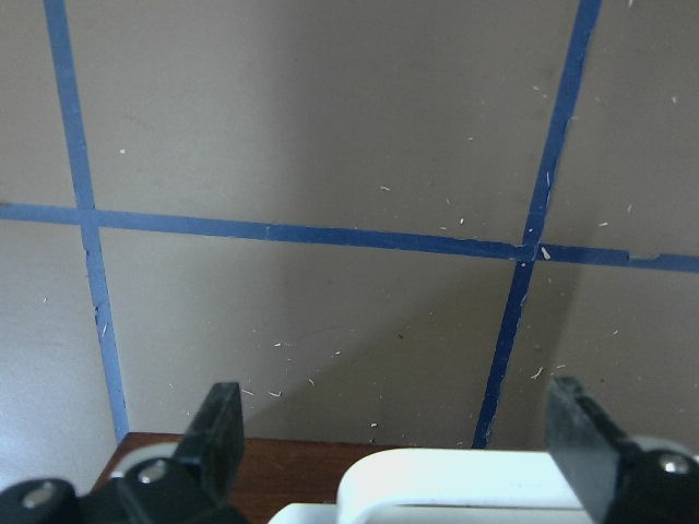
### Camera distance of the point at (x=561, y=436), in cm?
13.1 cm

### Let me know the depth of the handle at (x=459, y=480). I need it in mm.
199 mm

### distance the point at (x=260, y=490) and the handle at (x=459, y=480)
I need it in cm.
16.8 cm

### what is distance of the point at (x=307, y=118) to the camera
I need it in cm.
25.0 cm

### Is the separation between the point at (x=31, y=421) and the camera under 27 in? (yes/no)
yes

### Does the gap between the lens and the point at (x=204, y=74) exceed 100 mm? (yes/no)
yes

